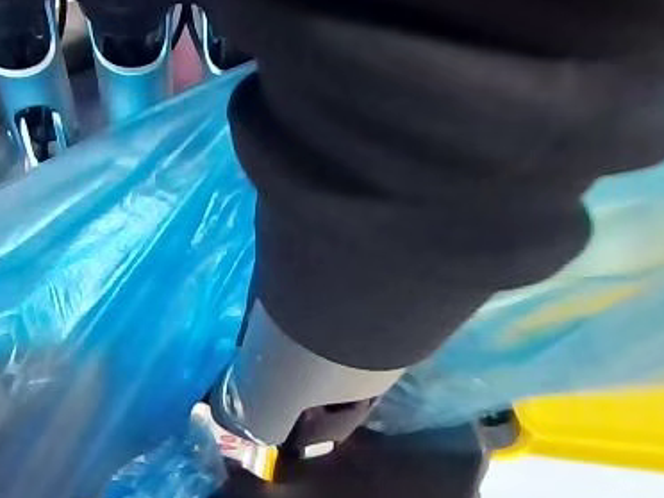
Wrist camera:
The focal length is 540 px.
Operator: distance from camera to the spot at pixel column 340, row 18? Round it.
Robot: roughly 7 cm
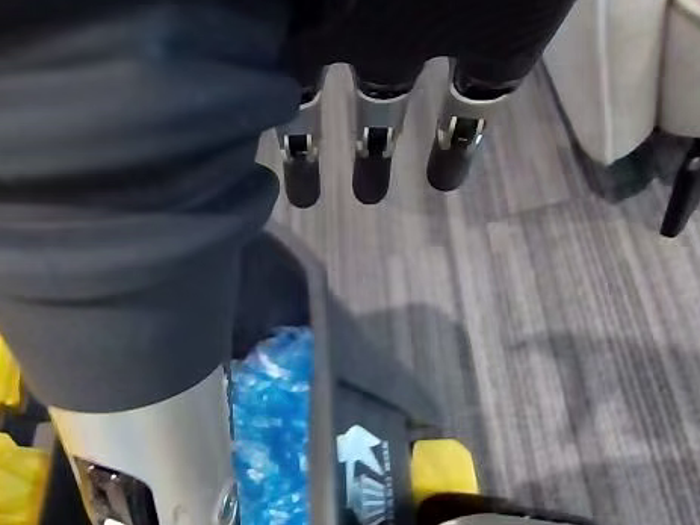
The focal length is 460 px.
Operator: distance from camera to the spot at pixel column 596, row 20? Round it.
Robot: roughly 37 cm
